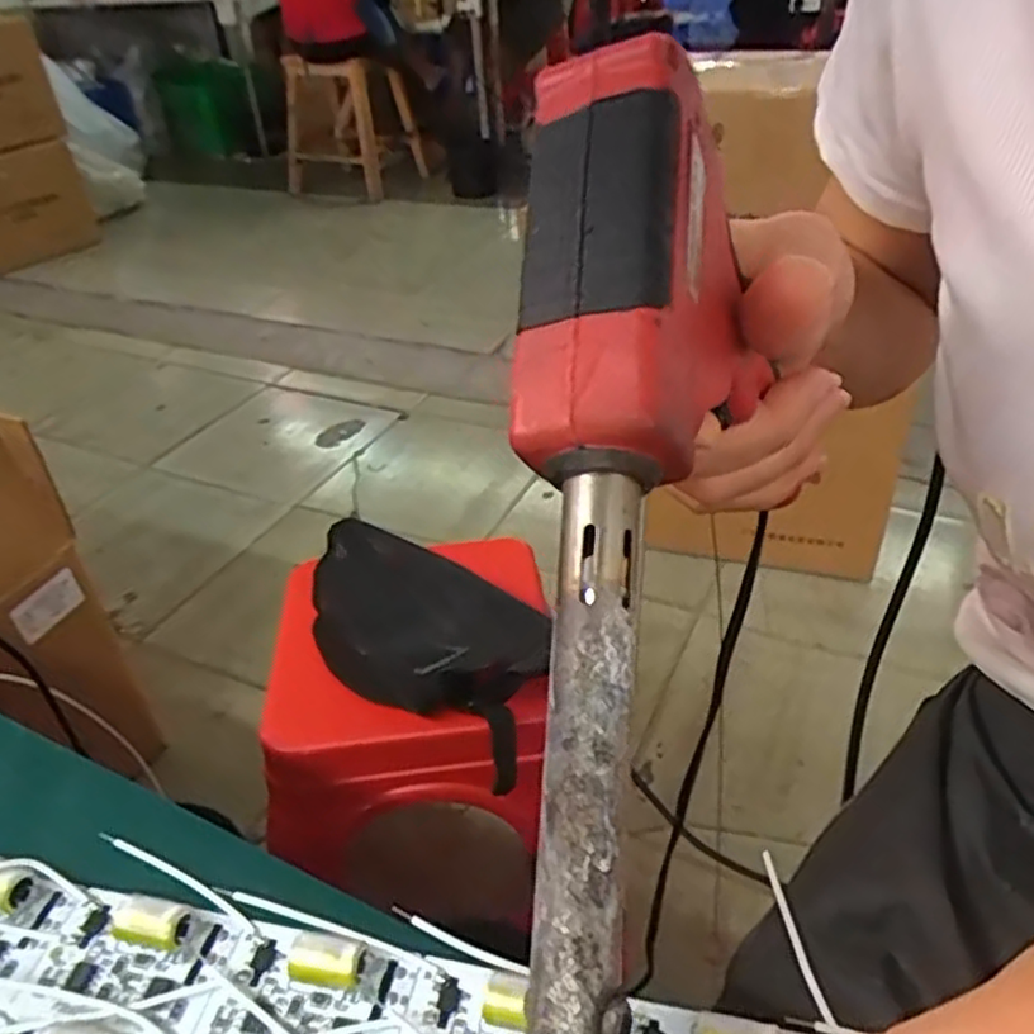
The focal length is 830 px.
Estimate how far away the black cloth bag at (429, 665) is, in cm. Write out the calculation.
Edges: (326, 542), (548, 671)
True size ≈ 21.7 cm
Size in pixels = √((548 − 326)² + (671 − 542)²) = 257 px
Distance from the camera = focal length × true size ÷ size in pixels = 830 × 21.7 ÷ 257 = 70.1 cm
